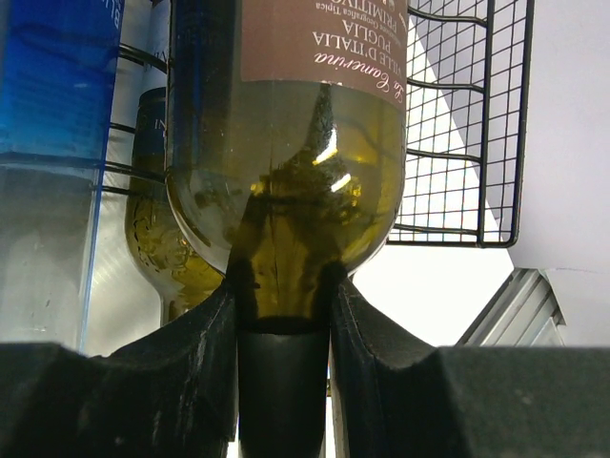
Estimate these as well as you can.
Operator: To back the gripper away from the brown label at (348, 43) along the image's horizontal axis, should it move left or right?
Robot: left
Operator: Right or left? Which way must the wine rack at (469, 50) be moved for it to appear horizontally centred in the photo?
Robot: left
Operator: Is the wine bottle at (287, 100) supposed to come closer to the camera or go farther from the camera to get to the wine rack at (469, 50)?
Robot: farther
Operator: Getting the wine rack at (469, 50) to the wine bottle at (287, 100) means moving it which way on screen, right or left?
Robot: left
